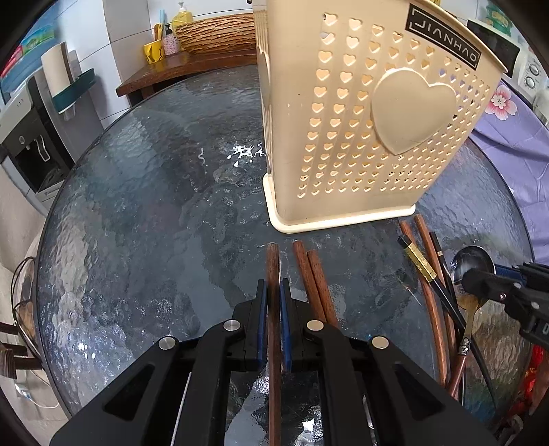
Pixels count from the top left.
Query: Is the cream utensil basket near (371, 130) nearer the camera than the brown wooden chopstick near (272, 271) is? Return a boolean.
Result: true
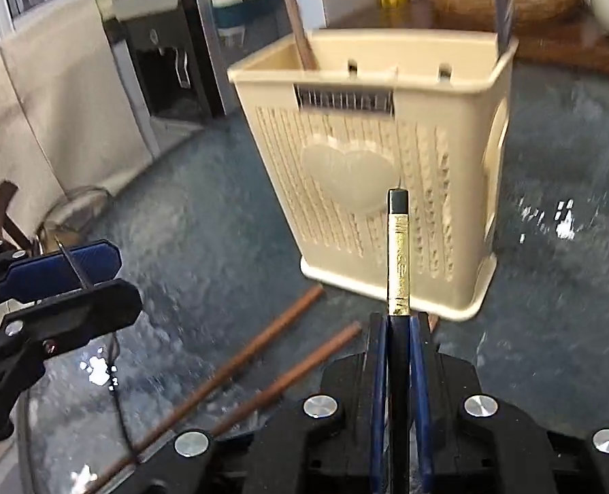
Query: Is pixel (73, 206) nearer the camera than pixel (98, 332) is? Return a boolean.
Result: false
